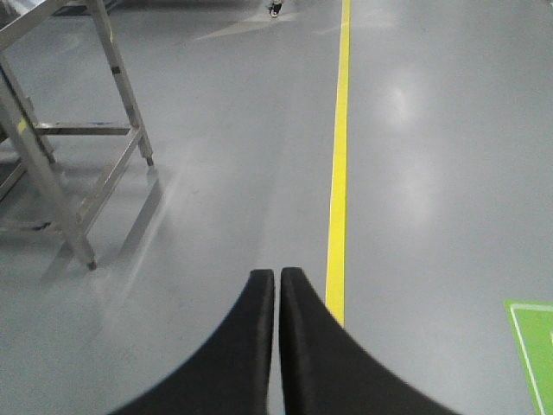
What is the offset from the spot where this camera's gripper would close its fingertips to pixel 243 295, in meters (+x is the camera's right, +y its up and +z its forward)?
(-0.007, 0.007, -0.023)

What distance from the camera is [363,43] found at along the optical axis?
2631mm

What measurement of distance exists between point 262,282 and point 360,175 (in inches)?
64.31

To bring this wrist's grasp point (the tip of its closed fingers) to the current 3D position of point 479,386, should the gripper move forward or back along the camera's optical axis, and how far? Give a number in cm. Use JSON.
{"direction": "forward", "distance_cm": 94.9}

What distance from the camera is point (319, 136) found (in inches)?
75.72

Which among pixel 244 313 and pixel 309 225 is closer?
pixel 244 313

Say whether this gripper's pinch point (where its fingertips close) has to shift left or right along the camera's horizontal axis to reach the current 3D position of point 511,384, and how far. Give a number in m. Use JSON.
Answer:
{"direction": "right", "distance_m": 0.586}

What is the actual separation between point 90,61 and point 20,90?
41.24 inches

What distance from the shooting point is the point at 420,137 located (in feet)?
6.135

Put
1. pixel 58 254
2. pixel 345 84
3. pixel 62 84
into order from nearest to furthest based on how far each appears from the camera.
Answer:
pixel 58 254, pixel 345 84, pixel 62 84

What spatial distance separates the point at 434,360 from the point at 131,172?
1.341m

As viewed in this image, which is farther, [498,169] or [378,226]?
[498,169]

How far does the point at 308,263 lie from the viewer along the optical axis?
4.556 feet

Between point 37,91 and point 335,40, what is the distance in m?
1.783

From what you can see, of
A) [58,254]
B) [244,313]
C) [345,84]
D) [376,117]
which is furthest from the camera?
[345,84]

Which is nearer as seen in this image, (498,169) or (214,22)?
(498,169)

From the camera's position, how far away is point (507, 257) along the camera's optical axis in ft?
4.466

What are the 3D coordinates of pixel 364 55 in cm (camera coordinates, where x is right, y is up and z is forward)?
(51.6, 80.7, 250.7)

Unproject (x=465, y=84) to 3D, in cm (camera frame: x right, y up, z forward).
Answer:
(96.3, 55.7, 218.9)

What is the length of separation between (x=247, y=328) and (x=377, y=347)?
1.178 meters

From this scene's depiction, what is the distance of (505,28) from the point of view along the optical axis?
104.90 inches

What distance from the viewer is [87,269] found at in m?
1.439

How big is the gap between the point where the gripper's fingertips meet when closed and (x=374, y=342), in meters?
1.149

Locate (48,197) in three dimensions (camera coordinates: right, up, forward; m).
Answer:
(-0.629, -0.011, 1.194)

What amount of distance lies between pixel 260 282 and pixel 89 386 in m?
1.235

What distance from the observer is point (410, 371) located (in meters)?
1.107

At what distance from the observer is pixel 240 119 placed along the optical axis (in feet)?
6.793
